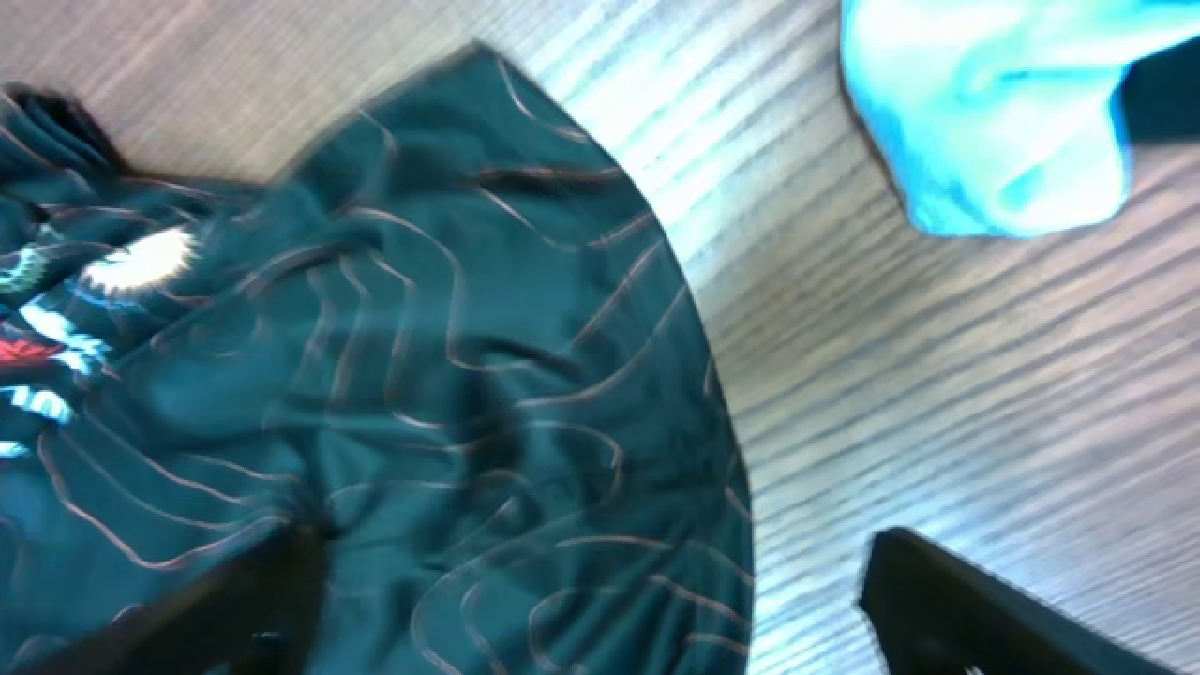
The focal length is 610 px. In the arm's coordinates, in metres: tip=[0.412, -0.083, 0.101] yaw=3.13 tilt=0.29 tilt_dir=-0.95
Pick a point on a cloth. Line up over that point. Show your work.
Cloth: pixel (985, 77)
Going straight down, the gripper lands at: (653, 380)
Offset right in the picture ≈ 0.080 m
Offset up in the picture ≈ 0.086 m
Picture right, in the arm's axes = (cos(yaw), sin(yaw)) = (cos(3.13), sin(3.13)) = (-1.000, 0.012)
Picture up, in the arm's axes = (-sin(yaw), cos(yaw)) = (-0.012, -1.000)
Move = offset right · picture right + offset up · picture up = 0.080 · (-1.000, 0.012) + 0.086 · (-0.012, -1.000) = (-0.081, -0.085) m
Goal = tip + move = (0.412, -0.083) + (-0.081, -0.085) = (0.331, -0.168) m
Distance to move = √((-0.081)² + (-0.085)²) = 0.117 m
Lined up to begin with (within 0.02 m)? 0.117 ≥ 0.02, so no
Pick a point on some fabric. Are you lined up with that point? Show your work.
Fabric: pixel (377, 347)
Going straight down, the gripper lands at: (653, 380)
Offset right in the picture ≈ -0.090 m
Offset up in the picture ≈ 0.010 m
Picture right, in the arm's axes = (cos(yaw), sin(yaw)) = (cos(3.13), sin(3.13)) = (-1.000, 0.012)
Picture up, in the arm's axes = (-sin(yaw), cos(yaw)) = (-0.012, -1.000)
Move = offset right · picture right + offset up · picture up = -0.090 · (-1.000, 0.012) + 0.010 · (-0.012, -1.000) = (0.090, -0.011) m
Goal = tip + move = (0.412, -0.083) + (0.090, -0.011) = (0.502, -0.094) m
Distance to move = √(0.090² + (-0.011)²) = 0.091 m
Lined up (within 0.02 m)? 0.091 ≥ 0.02, so no
